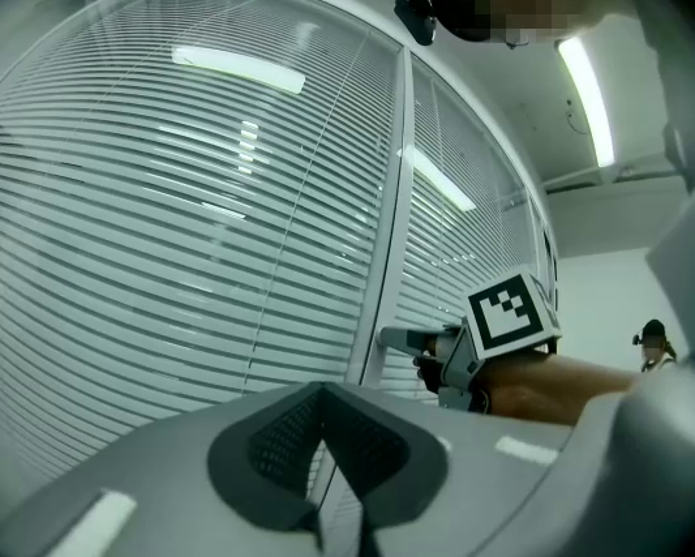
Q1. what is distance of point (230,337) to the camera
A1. 206 mm.

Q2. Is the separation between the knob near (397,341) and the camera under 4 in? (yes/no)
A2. No.

